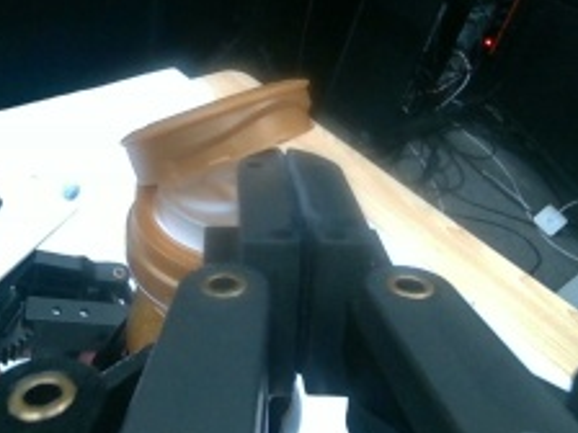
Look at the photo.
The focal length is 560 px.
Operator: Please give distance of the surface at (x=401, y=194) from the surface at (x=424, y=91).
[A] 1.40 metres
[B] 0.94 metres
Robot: [A]
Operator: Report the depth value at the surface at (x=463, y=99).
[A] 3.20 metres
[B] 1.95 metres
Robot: [B]
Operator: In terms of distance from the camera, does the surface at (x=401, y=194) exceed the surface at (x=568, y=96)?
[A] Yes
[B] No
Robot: [B]
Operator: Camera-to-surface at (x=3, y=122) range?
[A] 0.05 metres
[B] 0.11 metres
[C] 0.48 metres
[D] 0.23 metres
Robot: [C]
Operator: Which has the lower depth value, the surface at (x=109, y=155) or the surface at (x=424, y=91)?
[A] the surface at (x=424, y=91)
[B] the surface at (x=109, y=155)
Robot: [B]
